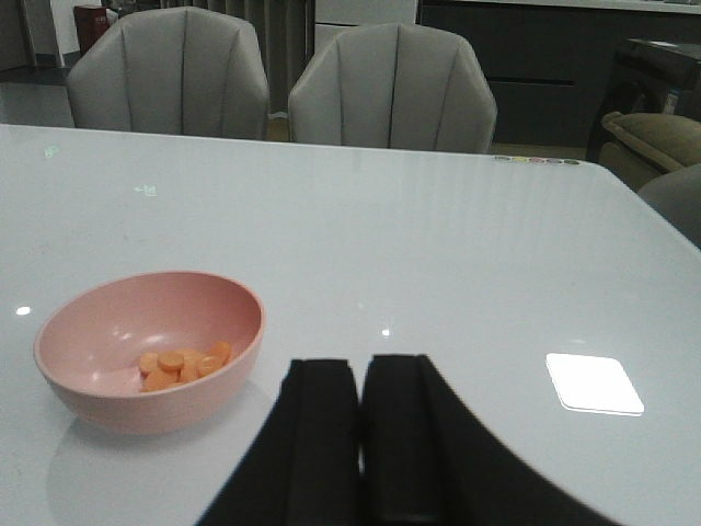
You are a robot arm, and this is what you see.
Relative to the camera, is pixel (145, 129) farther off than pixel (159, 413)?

yes

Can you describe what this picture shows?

A pink bowl holding some small orange pieces sits on a glossy white table, with dark gripper fingers in front and grey upholstered chairs behind.

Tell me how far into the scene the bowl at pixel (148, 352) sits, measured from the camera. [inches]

14.8

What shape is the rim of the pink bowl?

The rim of the pink bowl is round.

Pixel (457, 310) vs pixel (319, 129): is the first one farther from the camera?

no

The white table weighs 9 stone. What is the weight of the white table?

The white table weighs 9 stone.

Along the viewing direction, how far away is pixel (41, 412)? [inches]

13.5

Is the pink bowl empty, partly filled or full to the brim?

It is partly filled, with a few pieces at the bottom.

